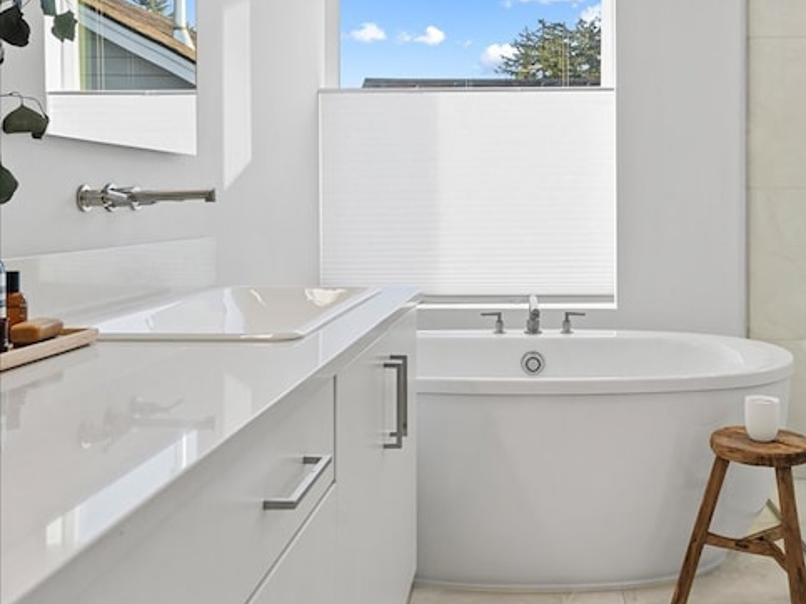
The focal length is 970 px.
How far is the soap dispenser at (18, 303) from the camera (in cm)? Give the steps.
Edges: (14, 270), (17, 326)
True size ~ 7.8 cm
Apparent size = sqrt((17 - 14)**2 + (326 - 270)**2) = 56 px
Distance = focal length * true size / apparent size = 970 * 7.8 / 56 = 135.1 cm
